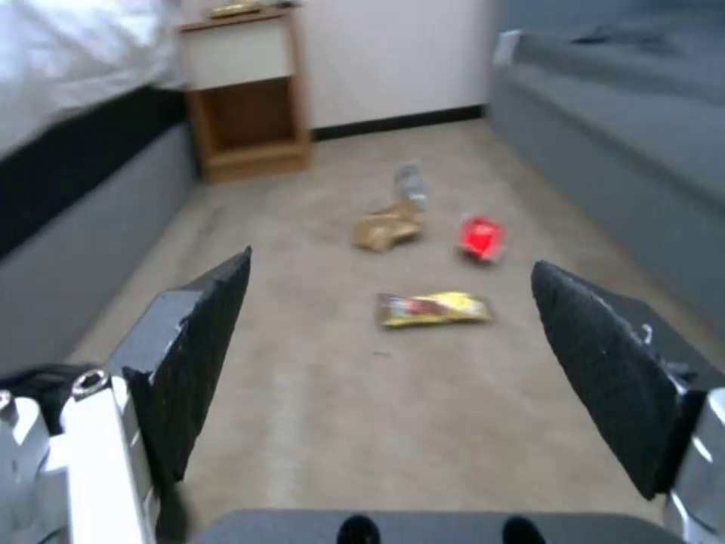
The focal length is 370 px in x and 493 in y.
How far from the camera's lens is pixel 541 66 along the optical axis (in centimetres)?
108.4

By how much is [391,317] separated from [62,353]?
68.0 centimetres

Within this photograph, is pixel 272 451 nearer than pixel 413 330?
Yes

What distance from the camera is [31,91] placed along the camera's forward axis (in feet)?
2.300

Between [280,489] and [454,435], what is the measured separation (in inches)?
10.31

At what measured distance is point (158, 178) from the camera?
1177mm

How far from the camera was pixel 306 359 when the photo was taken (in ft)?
2.311

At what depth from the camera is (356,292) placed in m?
0.844

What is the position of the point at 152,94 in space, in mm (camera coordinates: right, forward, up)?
(-708, 1241, 444)

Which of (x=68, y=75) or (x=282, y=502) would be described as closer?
(x=282, y=502)

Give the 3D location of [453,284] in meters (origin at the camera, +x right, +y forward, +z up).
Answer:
(0.209, 0.832, -0.026)

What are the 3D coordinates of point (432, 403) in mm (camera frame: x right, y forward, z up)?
(116, 601, -165)

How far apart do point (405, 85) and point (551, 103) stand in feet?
2.585

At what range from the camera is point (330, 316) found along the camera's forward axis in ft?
2.589

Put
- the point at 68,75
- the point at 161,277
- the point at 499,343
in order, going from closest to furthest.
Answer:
the point at 499,343
the point at 68,75
the point at 161,277

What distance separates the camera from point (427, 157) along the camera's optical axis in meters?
1.445

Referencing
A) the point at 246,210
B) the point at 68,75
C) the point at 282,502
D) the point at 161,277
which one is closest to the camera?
the point at 282,502

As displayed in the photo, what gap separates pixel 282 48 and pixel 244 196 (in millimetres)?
419

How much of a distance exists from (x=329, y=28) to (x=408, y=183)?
79.0 centimetres

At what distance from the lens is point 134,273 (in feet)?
3.275

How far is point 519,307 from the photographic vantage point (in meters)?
0.751

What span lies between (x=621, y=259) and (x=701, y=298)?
0.207 metres

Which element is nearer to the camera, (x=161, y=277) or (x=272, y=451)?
(x=272, y=451)
